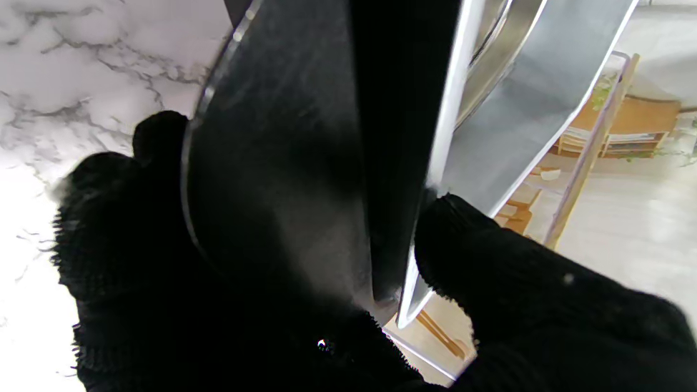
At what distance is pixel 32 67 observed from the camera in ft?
0.467

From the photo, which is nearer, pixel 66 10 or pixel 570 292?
pixel 570 292

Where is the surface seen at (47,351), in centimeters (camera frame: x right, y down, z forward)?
(-14.2, 7.4, 19.4)

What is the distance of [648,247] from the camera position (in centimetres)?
79.0

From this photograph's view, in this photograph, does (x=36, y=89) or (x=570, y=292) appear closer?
(x=570, y=292)

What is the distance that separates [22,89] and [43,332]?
11.3 cm

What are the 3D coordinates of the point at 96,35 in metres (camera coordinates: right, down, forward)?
(-0.096, -0.062, 0.154)

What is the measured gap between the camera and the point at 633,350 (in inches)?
2.40

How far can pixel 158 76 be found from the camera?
0.181 meters

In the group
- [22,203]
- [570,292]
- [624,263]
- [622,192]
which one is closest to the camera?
[570,292]

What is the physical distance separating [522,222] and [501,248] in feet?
3.234

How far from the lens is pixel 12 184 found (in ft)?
0.502

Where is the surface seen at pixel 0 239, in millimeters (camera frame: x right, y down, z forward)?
(-133, 16, 157)

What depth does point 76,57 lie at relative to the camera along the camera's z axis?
15.2 cm

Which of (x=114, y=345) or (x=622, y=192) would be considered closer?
(x=114, y=345)

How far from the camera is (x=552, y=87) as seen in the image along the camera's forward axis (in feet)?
0.900

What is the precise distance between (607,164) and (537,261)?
107.9cm

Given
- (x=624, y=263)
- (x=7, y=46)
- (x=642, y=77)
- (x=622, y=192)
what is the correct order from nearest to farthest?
(x=7, y=46) < (x=624, y=263) < (x=622, y=192) < (x=642, y=77)

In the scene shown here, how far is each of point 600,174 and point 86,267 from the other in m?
1.114

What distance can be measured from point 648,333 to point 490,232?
0.138ft

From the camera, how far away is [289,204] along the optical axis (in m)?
0.094

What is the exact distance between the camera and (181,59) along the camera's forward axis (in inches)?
7.36

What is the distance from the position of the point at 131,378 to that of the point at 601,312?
8.8cm
